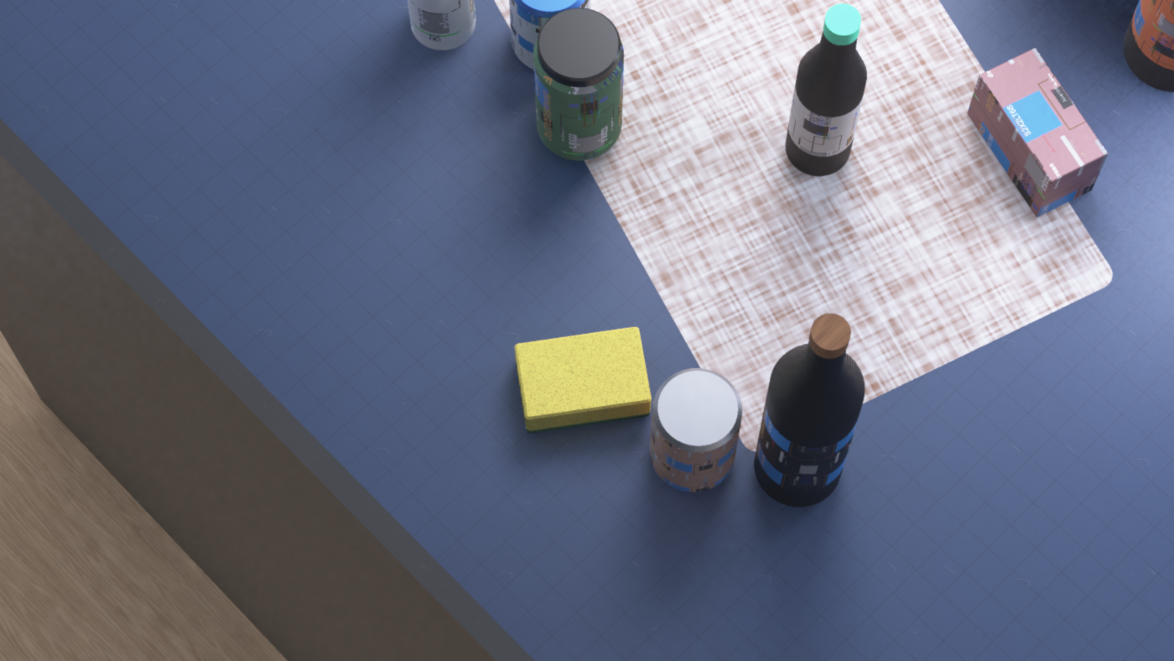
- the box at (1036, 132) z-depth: 2.1 meters.
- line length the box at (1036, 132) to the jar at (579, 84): 0.4 meters.
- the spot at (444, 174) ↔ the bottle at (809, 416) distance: 0.5 meters.
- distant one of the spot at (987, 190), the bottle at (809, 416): The spot at (987, 190).
